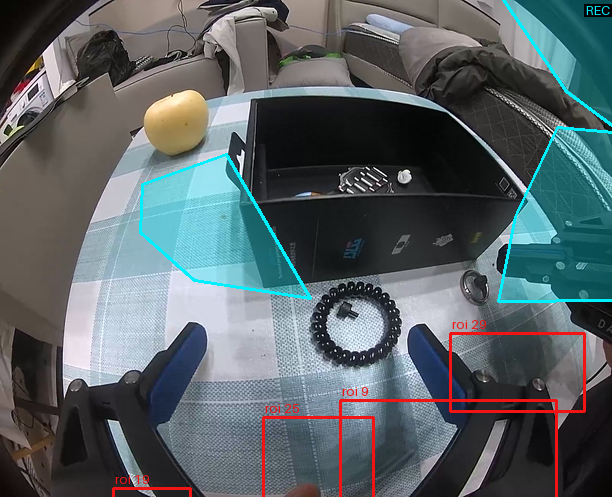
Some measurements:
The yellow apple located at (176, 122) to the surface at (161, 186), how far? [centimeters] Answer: 6.8
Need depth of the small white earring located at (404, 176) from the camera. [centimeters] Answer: 19.1
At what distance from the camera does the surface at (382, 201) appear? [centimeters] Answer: 9.1
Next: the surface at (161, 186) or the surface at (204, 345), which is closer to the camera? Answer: surface at (204, 345)
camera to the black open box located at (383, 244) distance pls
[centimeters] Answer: 12.0
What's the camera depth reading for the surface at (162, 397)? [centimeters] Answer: 6.3
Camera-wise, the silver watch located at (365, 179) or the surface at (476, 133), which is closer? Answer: silver watch located at (365, 179)
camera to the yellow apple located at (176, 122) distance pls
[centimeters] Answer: 17.8
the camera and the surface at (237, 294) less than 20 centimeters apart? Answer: Yep.
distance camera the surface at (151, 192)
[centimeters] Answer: 19.2
